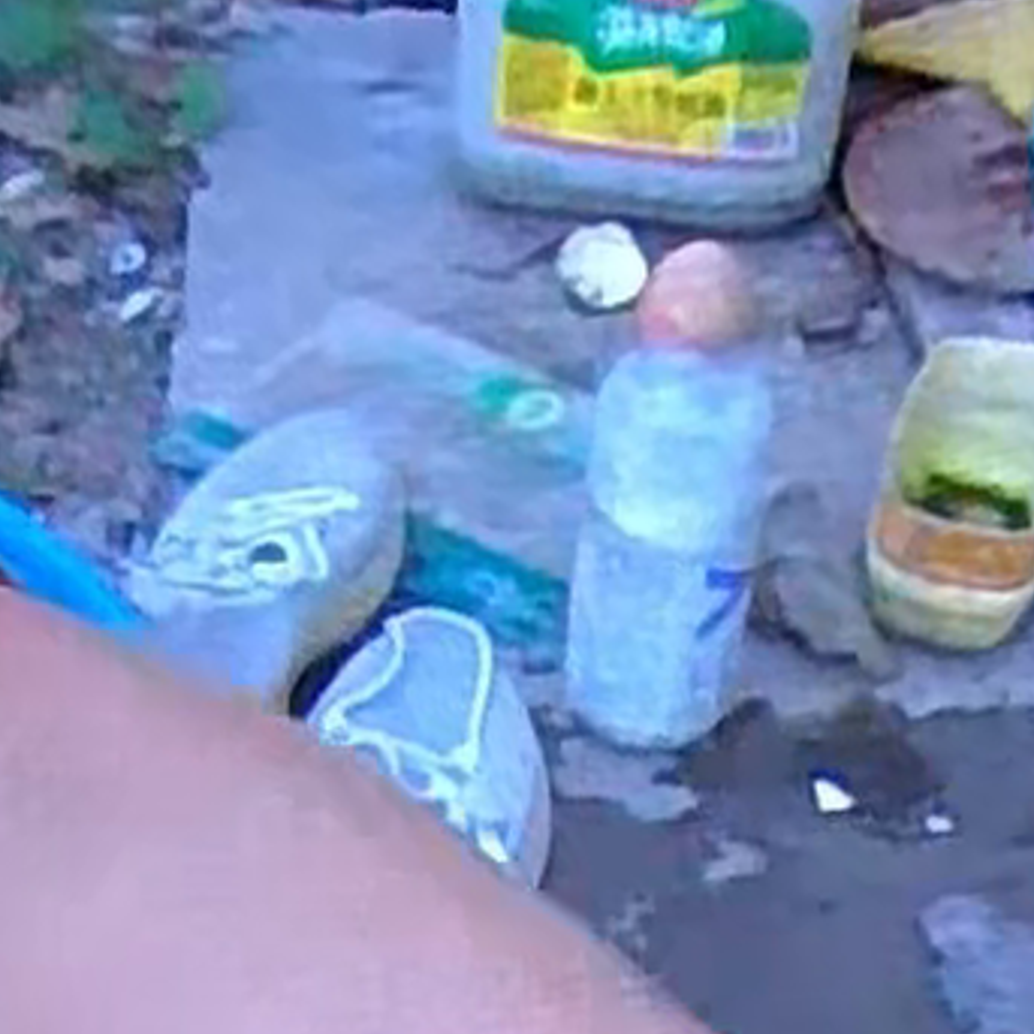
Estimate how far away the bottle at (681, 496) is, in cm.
86.4
